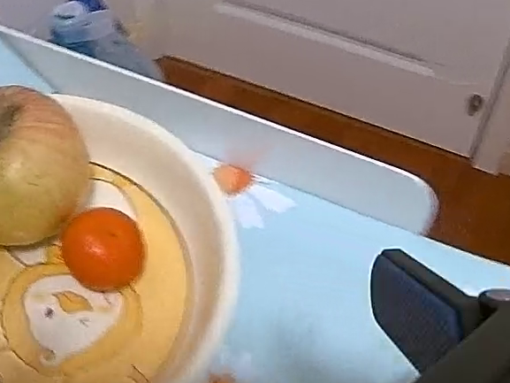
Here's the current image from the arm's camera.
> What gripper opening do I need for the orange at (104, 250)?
35 mm.
